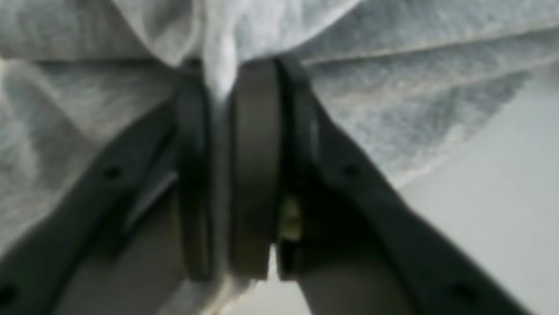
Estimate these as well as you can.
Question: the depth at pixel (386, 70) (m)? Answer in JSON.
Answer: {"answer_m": 0.125}

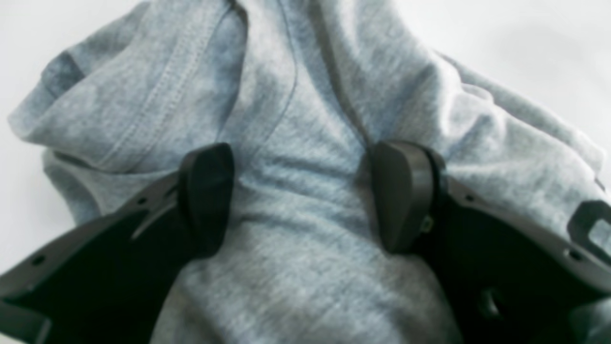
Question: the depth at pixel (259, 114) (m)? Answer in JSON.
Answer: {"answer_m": 0.100}

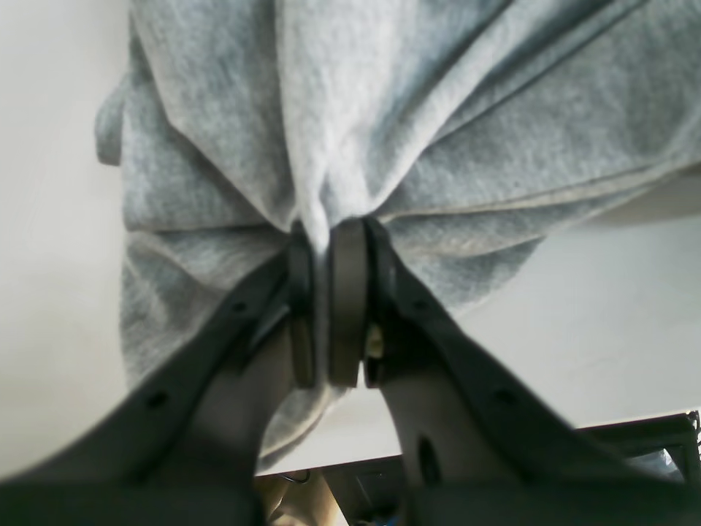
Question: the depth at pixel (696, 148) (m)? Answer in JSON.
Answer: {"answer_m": 0.105}

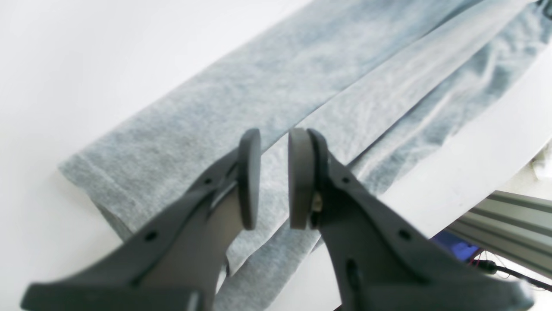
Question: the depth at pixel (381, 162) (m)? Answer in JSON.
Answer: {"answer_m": 0.233}

